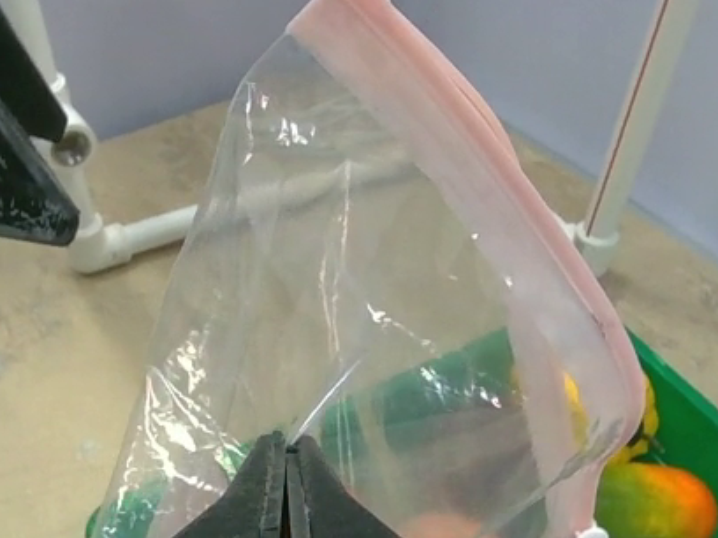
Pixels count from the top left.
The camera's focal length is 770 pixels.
Prompt: Looking at this photo, is point x=23, y=220 farther from the camera than point x=57, y=252? Yes or no?
Response: No.

Prompt: Which one is deeper in the image, point x=41, y=122 or point x=509, y=99?
Response: point x=509, y=99

Prompt: Estimate depth: point x=124, y=389. (Unit: inches)
Response: 21.4

Prompt: Identify whichever of point x=699, y=438 and point x=257, y=23 lies farther from the camera.
Response: point x=257, y=23

Prompt: I'd like to know the distance between point x=124, y=389 and point x=509, y=99. (Unit: inches)
Response: 21.0

